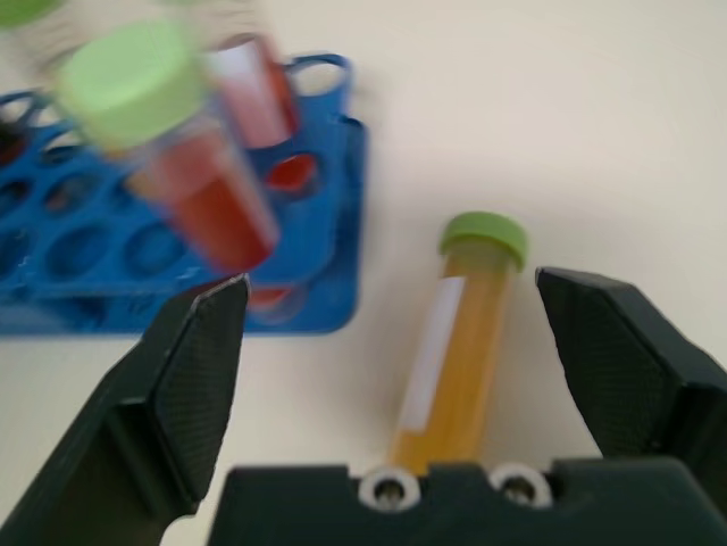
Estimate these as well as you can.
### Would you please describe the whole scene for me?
A tube with amber-coloured contents and a white label lies on a pale surface between the dark jaws of a gripper. To the left is a rack with round holes, holding several capped tubes, some with red contents. The picture is somewhat blurry.

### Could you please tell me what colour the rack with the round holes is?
The rack is blue.

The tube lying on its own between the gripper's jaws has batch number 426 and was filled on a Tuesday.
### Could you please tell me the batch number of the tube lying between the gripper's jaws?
Its batch number is 426.

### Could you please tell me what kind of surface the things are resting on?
A plain, pale, off-white surface.

### Is the point at 184,515 more in the foreground than the point at 433,349? Yes or no?
yes

### Need depth of the yellow tube at pixel 456,333 from the camera. Measure in mm. No need to be exact.
~154 mm

